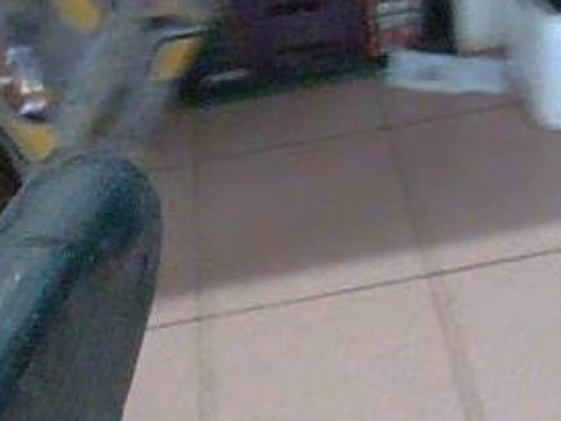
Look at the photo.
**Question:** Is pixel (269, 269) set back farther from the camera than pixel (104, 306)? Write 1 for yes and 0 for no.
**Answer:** 1

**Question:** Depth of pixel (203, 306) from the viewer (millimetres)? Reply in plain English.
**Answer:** The camera's distance to pixel (203, 306) comes out to 1012 millimeters.

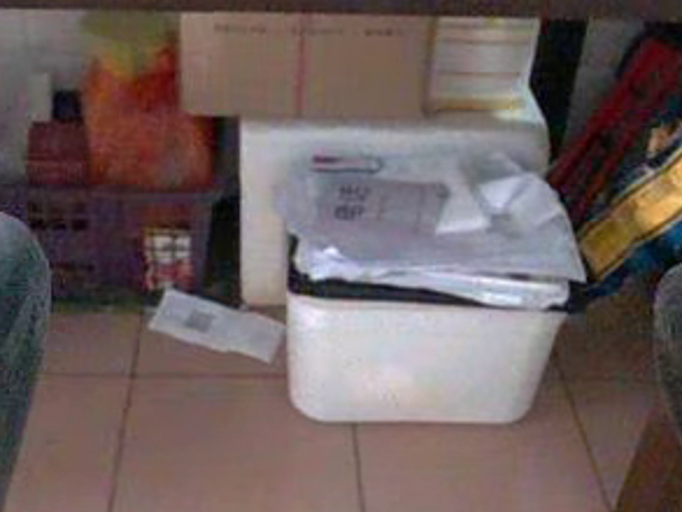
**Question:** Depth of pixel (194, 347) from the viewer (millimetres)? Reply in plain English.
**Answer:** The camera's distance to pixel (194, 347) comes out to 1215 millimeters.

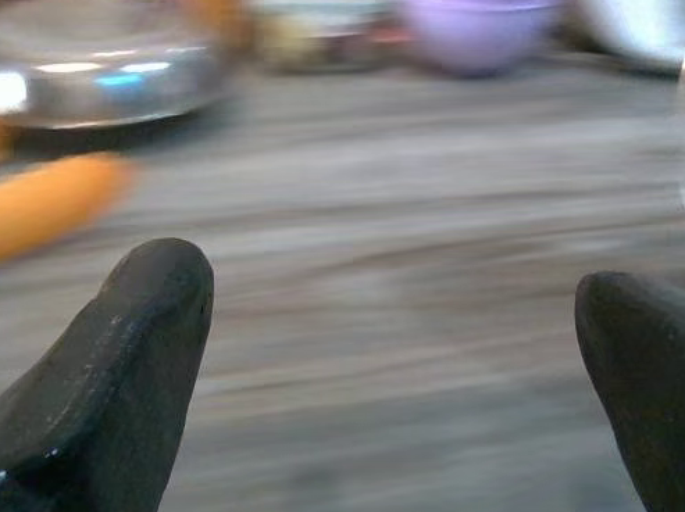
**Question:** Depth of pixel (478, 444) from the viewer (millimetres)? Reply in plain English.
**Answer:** The camera's distance to pixel (478, 444) comes out to 160 millimeters.

